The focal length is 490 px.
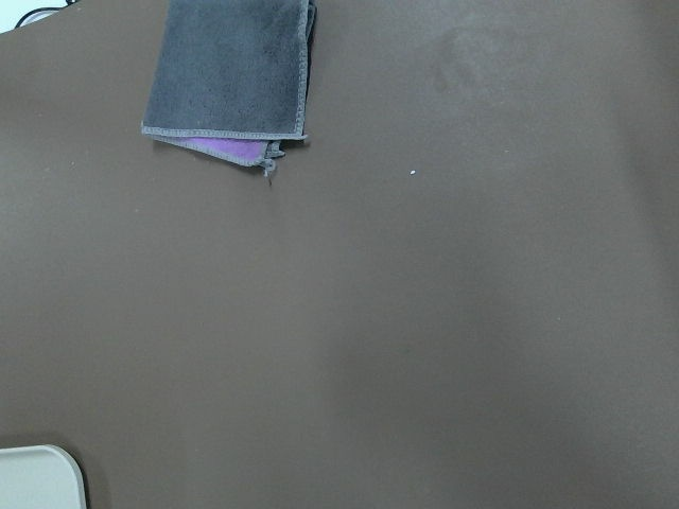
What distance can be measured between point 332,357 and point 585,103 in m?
0.238

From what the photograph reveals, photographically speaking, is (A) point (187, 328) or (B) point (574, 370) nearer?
(B) point (574, 370)

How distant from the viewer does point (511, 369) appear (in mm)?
318

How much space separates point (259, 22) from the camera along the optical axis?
0.365 meters

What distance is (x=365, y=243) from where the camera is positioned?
1.141 feet

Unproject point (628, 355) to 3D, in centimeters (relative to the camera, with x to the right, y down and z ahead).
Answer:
(17.6, 6.3, 30.0)

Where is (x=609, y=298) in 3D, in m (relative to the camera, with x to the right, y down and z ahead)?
(0.166, 0.028, 0.304)

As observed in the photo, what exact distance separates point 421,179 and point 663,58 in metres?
0.164

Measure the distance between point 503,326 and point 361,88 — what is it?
0.632ft

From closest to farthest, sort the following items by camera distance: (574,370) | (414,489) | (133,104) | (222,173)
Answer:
1. (574,370)
2. (414,489)
3. (222,173)
4. (133,104)

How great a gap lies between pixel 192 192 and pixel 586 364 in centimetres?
30.6

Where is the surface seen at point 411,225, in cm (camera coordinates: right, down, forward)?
(4.9, -1.9, 33.9)

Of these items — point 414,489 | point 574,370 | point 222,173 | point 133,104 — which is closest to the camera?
point 574,370

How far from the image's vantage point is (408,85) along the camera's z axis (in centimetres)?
34.4

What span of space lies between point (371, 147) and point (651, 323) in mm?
211

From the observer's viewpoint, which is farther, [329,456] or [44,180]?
[44,180]

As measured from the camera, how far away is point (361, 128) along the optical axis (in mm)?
352

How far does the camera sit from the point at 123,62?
41.2 centimetres

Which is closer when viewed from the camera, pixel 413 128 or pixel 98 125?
pixel 413 128

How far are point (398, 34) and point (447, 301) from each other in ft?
0.627

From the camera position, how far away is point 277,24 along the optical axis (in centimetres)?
36.0

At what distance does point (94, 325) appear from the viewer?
408 millimetres

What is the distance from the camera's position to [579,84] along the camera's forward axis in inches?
12.35
